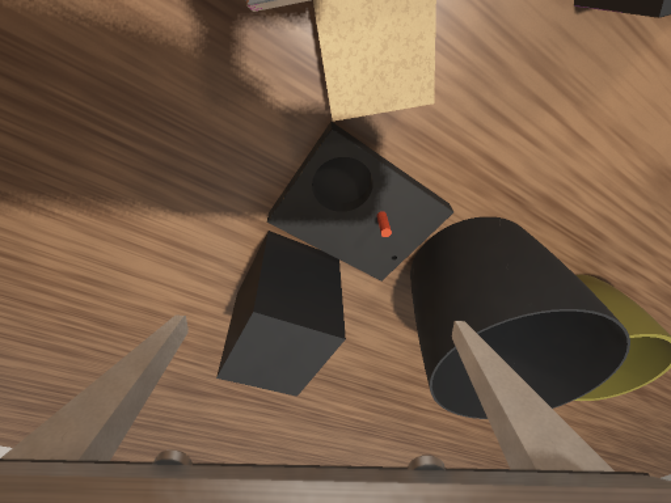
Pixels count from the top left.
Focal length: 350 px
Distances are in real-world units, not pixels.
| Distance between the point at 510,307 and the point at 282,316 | 12 centimeters |
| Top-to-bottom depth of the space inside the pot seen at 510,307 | 9 centimeters |
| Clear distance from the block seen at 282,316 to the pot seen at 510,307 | 5 centimeters |
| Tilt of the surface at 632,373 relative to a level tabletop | 89° |
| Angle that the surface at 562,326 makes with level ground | 85° |
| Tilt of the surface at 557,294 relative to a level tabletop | 88° |
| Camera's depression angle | 51° |
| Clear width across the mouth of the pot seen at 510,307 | 11 centimeters |
